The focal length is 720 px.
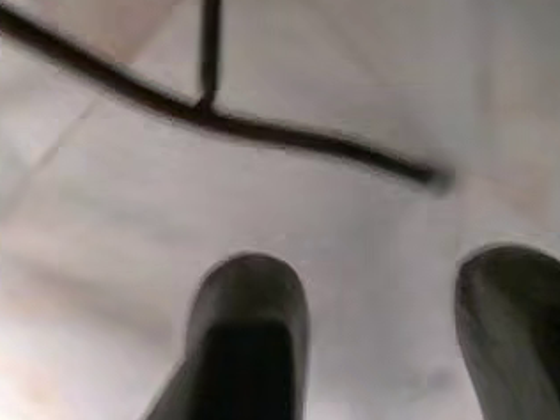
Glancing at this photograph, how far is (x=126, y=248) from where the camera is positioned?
69.9 centimetres

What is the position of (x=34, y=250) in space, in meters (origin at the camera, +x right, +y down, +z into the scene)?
(-0.244, 0.041, 0.709)

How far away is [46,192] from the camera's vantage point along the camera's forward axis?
2.374 ft

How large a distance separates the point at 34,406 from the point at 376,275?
0.349 metres

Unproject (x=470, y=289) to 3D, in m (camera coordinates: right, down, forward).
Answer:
(0.026, 0.011, 0.096)

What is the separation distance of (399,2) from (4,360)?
55.1 centimetres

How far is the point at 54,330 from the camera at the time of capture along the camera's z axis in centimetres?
68.7

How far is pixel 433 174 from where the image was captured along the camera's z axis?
26.37 inches

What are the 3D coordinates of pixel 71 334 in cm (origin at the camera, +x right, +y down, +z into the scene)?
(-20.1, 12.1, 68.4)

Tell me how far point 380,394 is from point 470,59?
35.1 cm

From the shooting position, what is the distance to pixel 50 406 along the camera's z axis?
67.0 centimetres

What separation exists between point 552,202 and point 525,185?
30mm

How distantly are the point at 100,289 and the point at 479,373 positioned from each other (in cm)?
63.4

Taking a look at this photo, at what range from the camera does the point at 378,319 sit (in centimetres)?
66.1

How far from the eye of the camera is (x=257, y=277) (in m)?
0.097

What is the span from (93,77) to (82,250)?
24.8cm

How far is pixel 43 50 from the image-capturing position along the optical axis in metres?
0.476

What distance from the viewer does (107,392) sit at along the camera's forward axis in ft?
2.187
